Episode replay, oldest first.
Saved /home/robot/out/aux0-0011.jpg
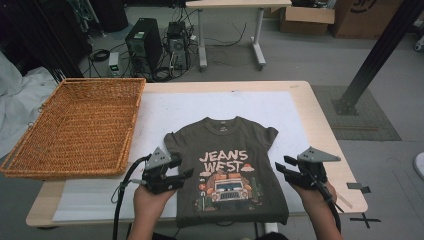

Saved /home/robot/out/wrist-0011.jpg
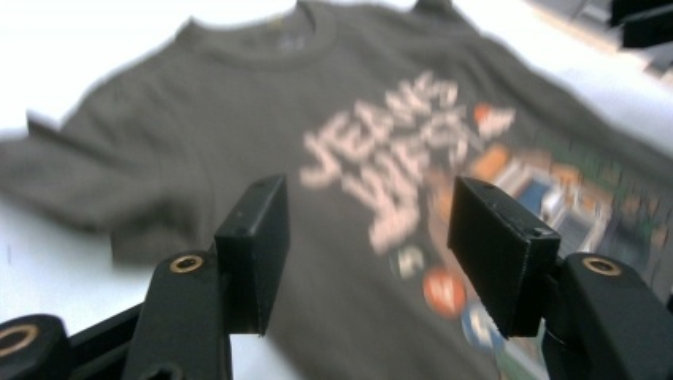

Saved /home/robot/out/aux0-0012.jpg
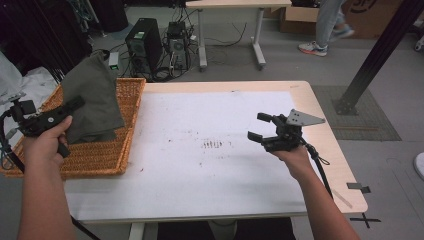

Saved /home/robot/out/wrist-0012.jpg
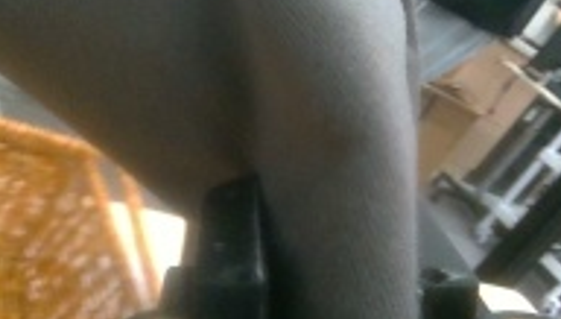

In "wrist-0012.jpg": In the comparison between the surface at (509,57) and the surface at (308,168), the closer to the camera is the surface at (308,168).
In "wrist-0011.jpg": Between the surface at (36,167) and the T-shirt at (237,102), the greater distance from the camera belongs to the T-shirt at (237,102).
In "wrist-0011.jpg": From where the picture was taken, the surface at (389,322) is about 156 mm away.
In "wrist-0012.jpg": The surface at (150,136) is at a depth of 102 mm.
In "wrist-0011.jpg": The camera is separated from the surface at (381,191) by 203 mm.
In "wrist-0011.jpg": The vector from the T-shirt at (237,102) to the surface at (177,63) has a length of 63 mm.
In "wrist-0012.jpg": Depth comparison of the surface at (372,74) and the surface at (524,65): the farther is the surface at (524,65).
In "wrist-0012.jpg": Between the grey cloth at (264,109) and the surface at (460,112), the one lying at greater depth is the surface at (460,112).
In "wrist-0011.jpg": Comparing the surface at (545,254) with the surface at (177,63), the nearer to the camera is the surface at (545,254).
